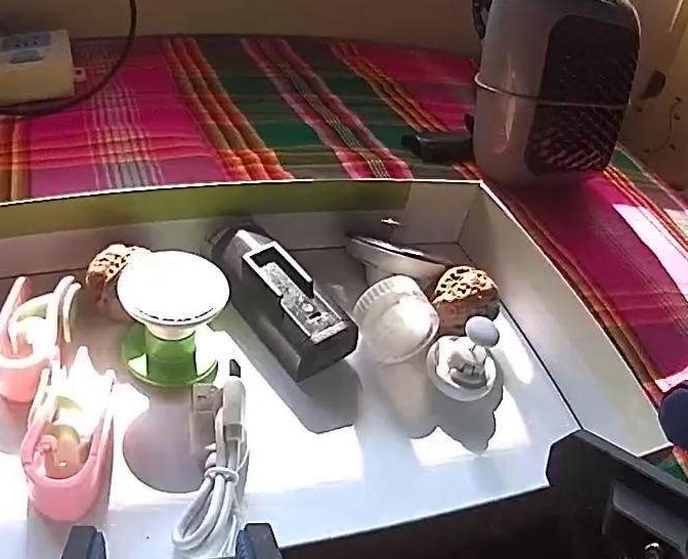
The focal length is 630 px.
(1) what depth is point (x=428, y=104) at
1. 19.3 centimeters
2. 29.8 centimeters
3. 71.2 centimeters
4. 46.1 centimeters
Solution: 4.
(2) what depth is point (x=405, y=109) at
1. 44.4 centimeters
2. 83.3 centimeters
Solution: 1.
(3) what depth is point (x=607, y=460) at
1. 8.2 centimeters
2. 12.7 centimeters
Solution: 2.
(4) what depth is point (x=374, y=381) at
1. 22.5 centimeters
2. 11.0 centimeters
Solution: 1.
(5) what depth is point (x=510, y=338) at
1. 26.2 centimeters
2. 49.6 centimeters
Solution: 1.
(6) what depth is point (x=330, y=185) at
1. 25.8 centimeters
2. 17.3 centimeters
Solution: 1.
